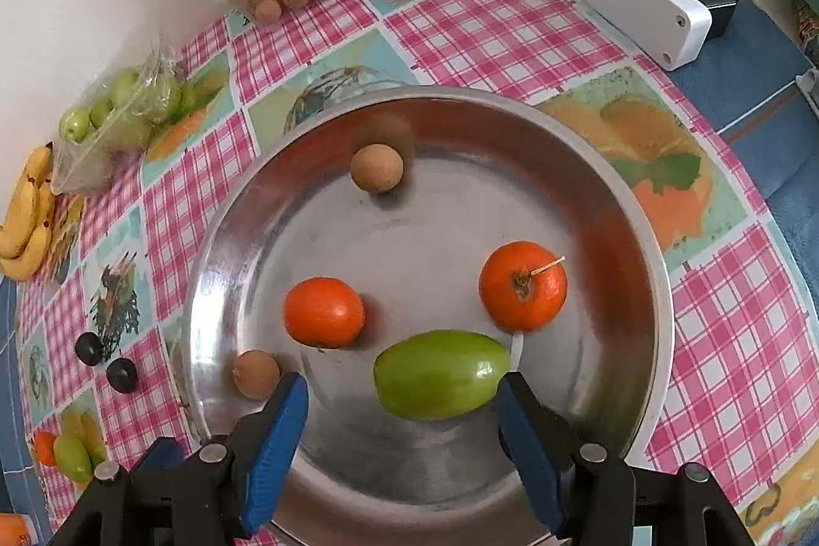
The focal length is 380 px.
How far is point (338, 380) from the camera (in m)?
0.188
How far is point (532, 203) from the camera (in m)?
0.171
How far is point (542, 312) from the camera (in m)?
0.140
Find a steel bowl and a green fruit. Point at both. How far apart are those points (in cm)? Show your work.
Steel bowl: pixel (392, 500), depth ≈ 16.5 cm
Green fruit: pixel (444, 371), depth ≈ 13.0 cm
Difference in the image plane ≈ 7.8 cm
Depth difference = 16.5 − 13.0 = 3.5 cm
Total distance = √(difference in the image plane² + depth difference²) = √(7.8² + 3.5²) = 8.5 cm
